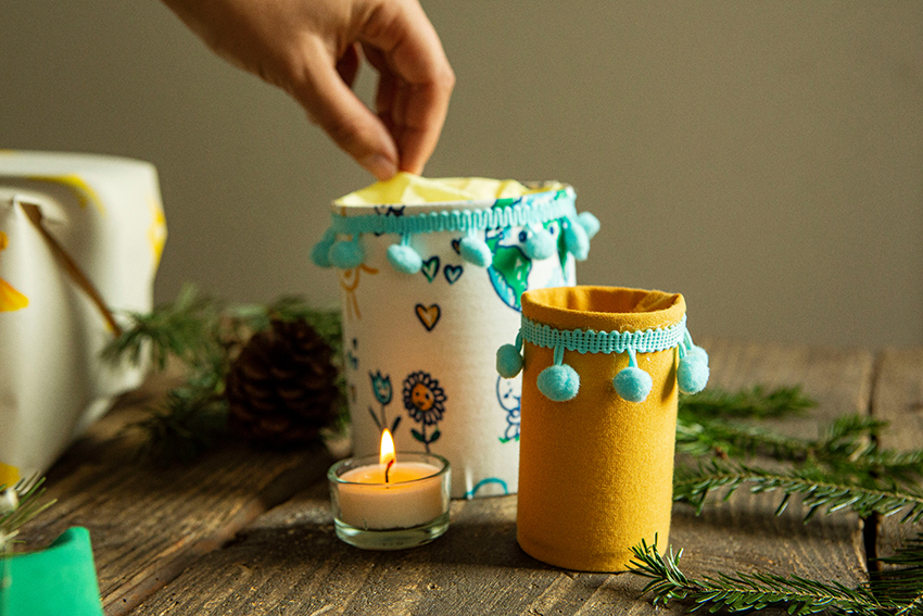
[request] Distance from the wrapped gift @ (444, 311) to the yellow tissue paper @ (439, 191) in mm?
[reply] Around 59 millimetres
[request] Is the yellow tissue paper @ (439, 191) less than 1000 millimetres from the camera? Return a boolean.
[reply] True
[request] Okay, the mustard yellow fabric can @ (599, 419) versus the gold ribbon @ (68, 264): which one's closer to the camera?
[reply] The mustard yellow fabric can
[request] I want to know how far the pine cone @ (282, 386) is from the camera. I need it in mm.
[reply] Around 637 millimetres
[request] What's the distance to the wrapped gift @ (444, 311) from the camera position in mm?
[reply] Around 564 millimetres
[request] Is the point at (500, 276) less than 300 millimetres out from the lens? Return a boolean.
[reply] False
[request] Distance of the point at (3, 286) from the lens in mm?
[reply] Around 566 millimetres
